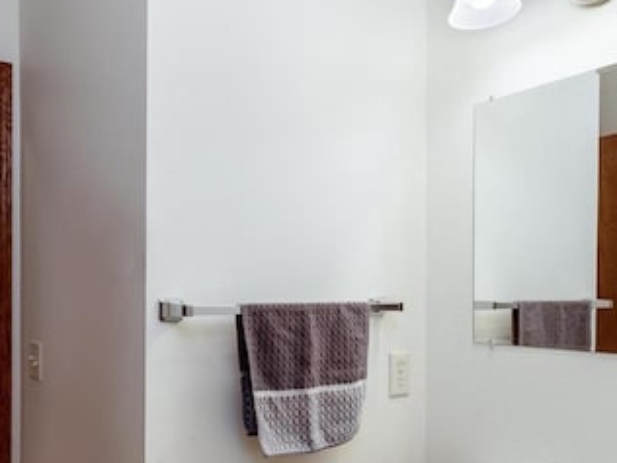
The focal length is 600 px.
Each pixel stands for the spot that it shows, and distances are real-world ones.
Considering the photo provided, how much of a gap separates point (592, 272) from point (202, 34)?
0.98 m

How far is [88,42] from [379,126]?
766 mm

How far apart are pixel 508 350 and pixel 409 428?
0.34 meters

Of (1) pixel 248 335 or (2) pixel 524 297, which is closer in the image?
(1) pixel 248 335

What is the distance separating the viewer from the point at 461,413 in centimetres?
158

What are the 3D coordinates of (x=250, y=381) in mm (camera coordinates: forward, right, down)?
(1229, -123, 318)

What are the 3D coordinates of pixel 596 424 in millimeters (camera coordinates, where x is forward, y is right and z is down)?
(1332, 595, 412)

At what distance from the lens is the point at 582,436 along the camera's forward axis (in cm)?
135

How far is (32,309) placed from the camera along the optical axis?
1788mm

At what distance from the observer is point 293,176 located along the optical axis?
1434mm

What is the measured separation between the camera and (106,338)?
4.26ft

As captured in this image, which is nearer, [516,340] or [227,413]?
[227,413]

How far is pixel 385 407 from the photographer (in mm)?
1585

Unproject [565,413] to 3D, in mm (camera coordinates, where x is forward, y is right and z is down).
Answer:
(1385, 554, 405)

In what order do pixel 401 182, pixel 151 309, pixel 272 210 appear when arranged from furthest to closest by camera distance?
pixel 401 182
pixel 272 210
pixel 151 309

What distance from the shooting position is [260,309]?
1.26m

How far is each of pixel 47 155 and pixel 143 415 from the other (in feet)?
3.09

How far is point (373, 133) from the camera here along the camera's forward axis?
1.62 m

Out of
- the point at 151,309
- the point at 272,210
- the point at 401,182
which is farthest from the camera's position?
the point at 401,182

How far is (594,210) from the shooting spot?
1.39 metres

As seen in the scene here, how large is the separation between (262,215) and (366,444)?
66 centimetres

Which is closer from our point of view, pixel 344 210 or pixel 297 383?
pixel 297 383

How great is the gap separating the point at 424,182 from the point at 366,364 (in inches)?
21.6
